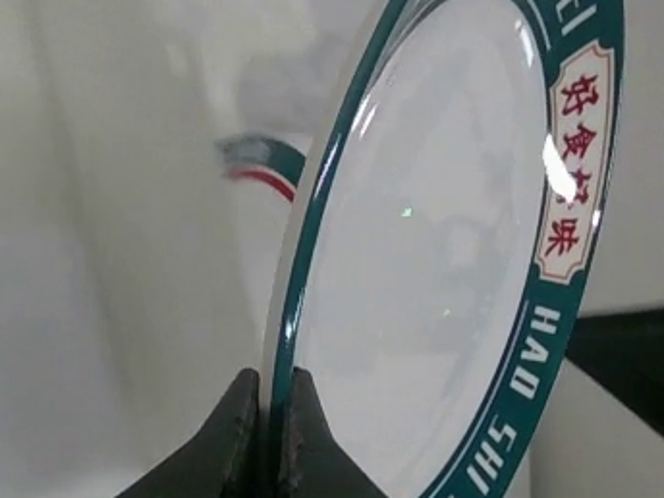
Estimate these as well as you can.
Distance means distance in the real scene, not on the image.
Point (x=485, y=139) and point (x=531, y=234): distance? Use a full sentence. The straight-line distance between point (x=485, y=139) and point (x=531, y=234) is 58 mm.
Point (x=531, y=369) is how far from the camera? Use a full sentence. In camera coordinates, point (x=531, y=369) has a depth of 275 mm.
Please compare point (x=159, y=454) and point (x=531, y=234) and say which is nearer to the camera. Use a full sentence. Measured from the camera, the closer of point (x=159, y=454) and point (x=531, y=234) is point (x=531, y=234).
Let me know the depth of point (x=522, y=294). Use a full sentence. The distance between the lens and point (x=522, y=294) is 274 mm.
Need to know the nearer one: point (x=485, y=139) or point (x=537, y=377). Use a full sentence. Comparing point (x=485, y=139) with point (x=537, y=377), the nearer to the camera is point (x=485, y=139).
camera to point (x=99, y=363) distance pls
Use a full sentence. The camera sees point (x=99, y=363) at a depth of 407 mm.
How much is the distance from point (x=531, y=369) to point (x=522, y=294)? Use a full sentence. The straight-line distance between point (x=531, y=369) and point (x=522, y=294) is 28 mm.
